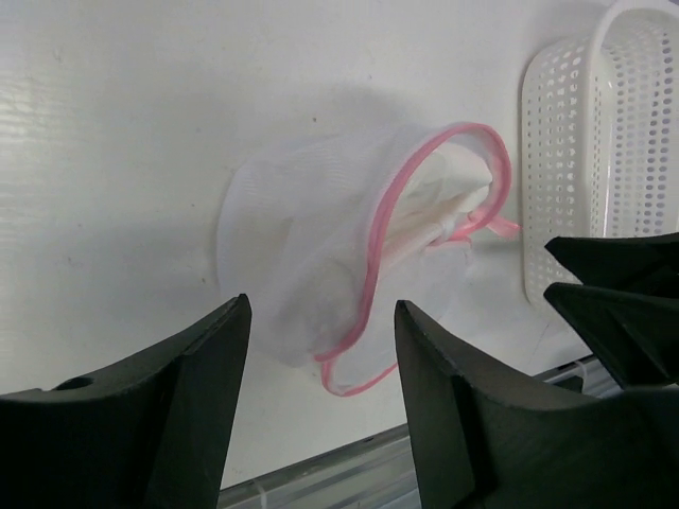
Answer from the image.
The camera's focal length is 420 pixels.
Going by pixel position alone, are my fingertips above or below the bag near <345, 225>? The fingertips appear below the bag near <345, 225> in the picture.
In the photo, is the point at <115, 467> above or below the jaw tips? The point at <115, 467> appears below the jaw tips in the photo.
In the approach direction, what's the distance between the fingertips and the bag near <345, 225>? Still 0.146 m.
